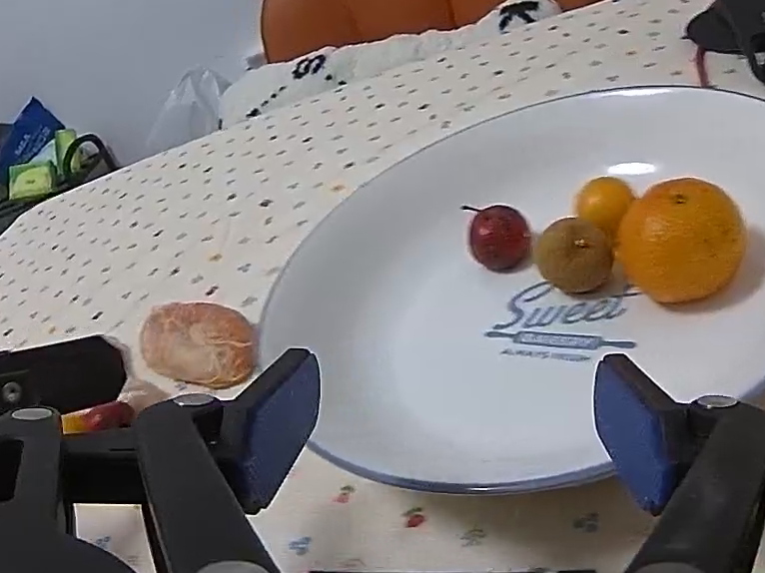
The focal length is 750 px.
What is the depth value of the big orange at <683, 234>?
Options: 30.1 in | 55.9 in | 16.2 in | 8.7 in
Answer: 8.7 in
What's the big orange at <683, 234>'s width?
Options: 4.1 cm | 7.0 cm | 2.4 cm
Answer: 4.1 cm
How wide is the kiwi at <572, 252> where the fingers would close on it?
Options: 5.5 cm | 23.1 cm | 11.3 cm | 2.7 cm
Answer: 2.7 cm
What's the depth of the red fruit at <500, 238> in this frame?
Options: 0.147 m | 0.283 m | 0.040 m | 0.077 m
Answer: 0.283 m
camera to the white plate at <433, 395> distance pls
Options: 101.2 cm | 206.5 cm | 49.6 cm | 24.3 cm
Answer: 24.3 cm
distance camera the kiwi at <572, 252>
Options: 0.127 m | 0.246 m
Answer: 0.246 m
